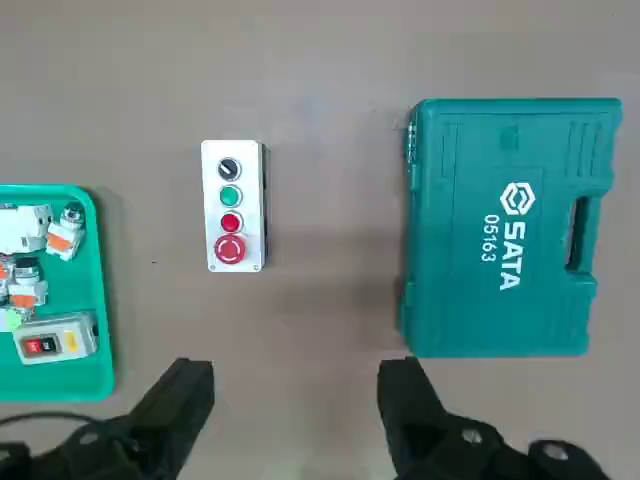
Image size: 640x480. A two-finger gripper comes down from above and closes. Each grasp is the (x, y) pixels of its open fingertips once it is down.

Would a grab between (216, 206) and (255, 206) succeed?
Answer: No

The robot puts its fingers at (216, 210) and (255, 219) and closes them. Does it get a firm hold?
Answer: No

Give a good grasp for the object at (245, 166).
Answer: [[202, 205], [270, 206]]

